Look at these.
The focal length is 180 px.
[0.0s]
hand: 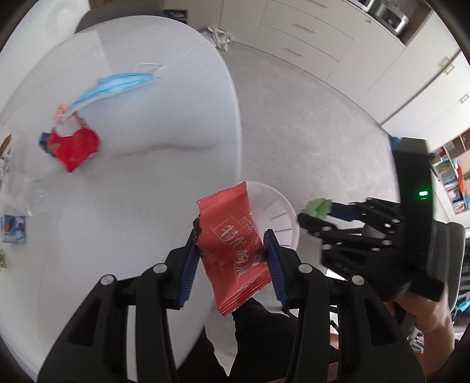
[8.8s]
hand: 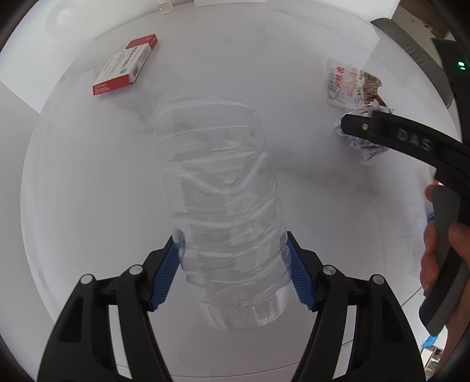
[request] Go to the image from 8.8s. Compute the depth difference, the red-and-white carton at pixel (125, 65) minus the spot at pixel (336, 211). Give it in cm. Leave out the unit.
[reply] 3.5
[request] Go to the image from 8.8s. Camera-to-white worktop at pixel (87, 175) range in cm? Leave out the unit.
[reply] 18.7
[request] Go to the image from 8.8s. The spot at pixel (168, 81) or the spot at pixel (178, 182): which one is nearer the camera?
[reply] spot at pixel (178, 182)
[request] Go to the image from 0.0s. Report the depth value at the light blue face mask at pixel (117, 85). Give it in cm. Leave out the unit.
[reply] 19.9
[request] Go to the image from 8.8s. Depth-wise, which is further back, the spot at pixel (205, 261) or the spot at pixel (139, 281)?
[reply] spot at pixel (205, 261)
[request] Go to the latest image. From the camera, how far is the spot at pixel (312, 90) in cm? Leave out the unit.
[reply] 20.2
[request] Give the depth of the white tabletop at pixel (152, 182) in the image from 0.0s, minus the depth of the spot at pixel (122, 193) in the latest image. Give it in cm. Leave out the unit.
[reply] 2.8
